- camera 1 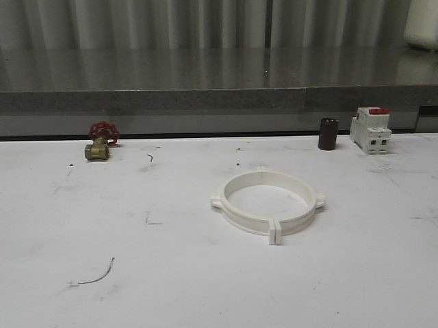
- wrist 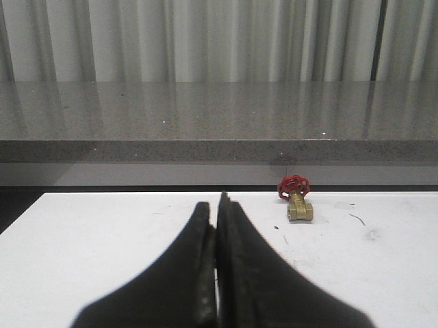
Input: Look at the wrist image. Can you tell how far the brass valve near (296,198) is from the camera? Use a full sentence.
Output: Along the camera's viewing axis, the brass valve near (296,198) is 505 millimetres out.
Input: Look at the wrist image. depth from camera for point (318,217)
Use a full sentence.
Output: The estimated depth of point (318,217) from the camera is 502 millimetres.
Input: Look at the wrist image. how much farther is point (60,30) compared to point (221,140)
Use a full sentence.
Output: Seen from the camera, point (60,30) lies further off than point (221,140) by about 527 millimetres.
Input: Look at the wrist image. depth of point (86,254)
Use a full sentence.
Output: Relative to the camera, point (86,254) sits at a depth of 424 millimetres.
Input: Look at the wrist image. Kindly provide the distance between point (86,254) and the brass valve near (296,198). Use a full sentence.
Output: The distance of point (86,254) from the brass valve near (296,198) is about 299 millimetres.
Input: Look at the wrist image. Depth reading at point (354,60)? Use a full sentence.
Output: The distance from the camera to point (354,60) is 1141 millimetres.
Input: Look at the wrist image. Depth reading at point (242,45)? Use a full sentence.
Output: The distance between the lens and point (242,45) is 1074 millimetres.
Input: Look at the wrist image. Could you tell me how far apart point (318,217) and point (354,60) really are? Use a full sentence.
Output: A straight line from point (318,217) to point (354,60) would be 816 millimetres long.
